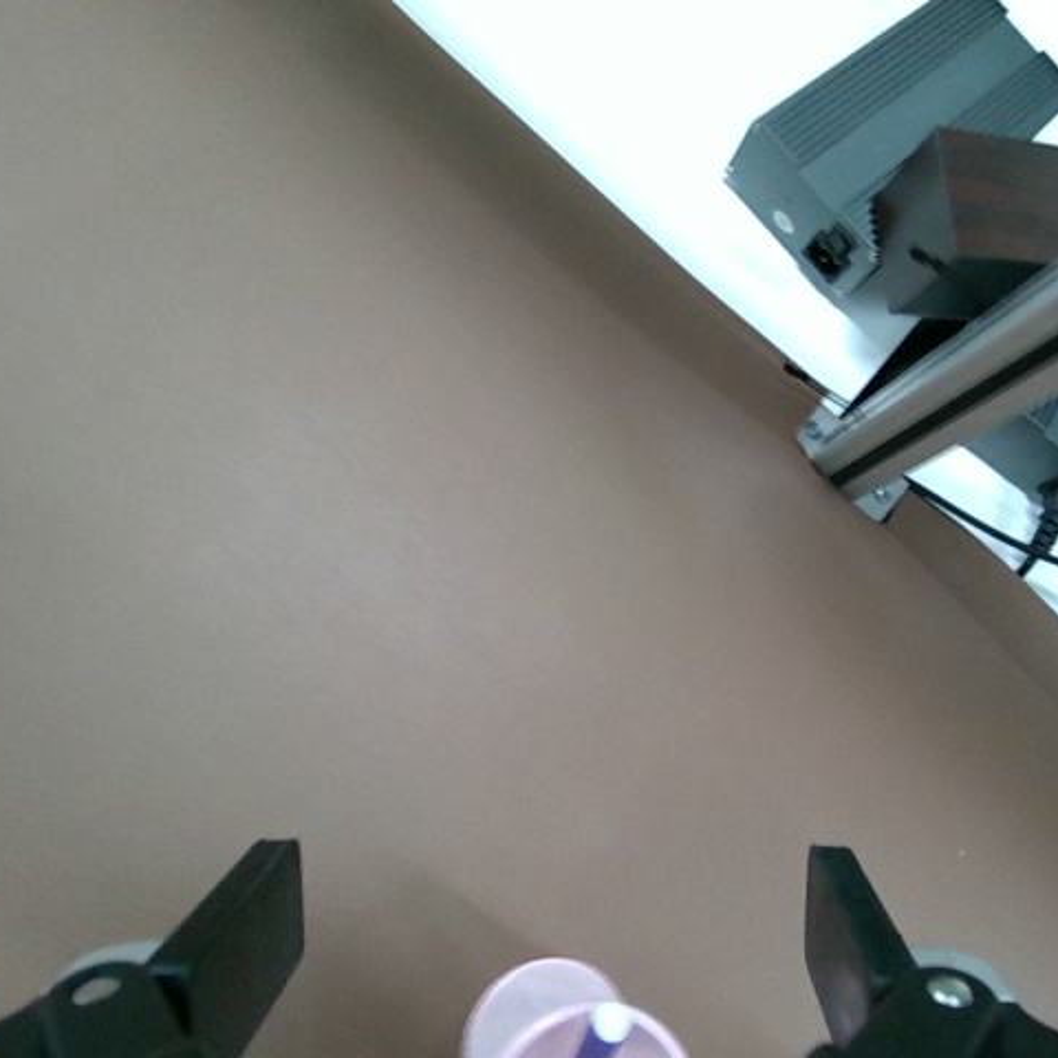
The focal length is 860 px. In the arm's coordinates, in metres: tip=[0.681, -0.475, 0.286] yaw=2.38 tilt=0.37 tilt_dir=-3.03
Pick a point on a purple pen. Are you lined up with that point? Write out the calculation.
Purple pen: pixel (611, 1023)
Where the gripper would land: (458, 767)
Offset right in the picture ≈ 0.045 m
Offset up in the picture ≈ -0.082 m
Picture right, in the arm's axes = (cos(yaw), sin(yaw)) = (cos(2.38), sin(2.38)) = (-0.724, 0.690)
Picture up, in the arm's axes = (-sin(yaw), cos(yaw)) = (-0.690, -0.724)
Move = offset right × picture right + offset up × picture up = 0.045 × (-0.724, 0.690) + (-0.082) × (-0.690, -0.724) = (0.024, 0.090) m
Goal = tip + move = (0.681, -0.475) + (0.024, 0.090) = (0.705, -0.385) m
Length of the move = √(0.024² + 0.090²) = 0.093 m
Lined up (within 0.02 m)? 0.093 ≥ 0.02, so no
